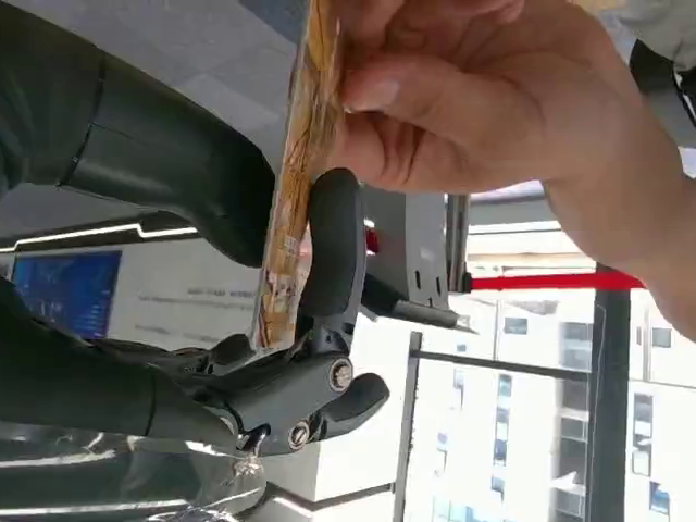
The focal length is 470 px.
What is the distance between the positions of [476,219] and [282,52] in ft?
7.18

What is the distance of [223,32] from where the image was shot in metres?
1.78

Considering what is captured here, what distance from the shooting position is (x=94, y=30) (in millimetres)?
1844

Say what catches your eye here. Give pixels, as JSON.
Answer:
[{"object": "thin tan card", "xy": [290, 208]}]

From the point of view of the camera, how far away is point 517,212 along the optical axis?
11.350 ft

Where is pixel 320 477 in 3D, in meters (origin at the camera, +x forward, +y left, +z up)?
(2.892, 0.176, -1.346)

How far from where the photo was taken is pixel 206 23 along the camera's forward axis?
1726mm

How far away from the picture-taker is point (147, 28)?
5.870ft

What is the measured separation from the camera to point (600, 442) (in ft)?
9.03

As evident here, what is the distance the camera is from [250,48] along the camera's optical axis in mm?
1864

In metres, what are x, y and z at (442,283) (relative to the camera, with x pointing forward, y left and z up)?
(1.295, -0.249, -0.060)

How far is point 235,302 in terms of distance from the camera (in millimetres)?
3732
